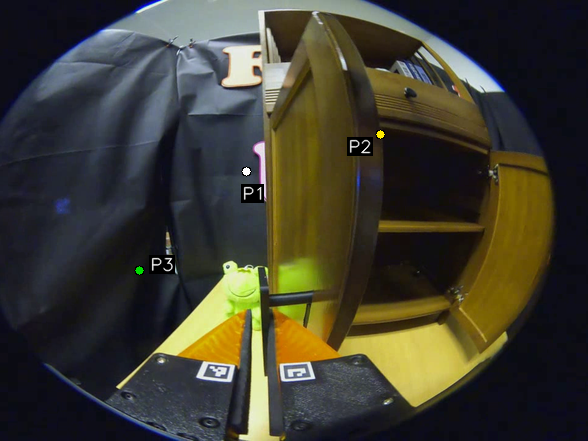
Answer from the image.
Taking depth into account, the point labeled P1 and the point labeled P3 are 50.7cm apart.
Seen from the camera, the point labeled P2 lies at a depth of 8.8cm.
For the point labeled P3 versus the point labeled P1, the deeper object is the point labeled P1.
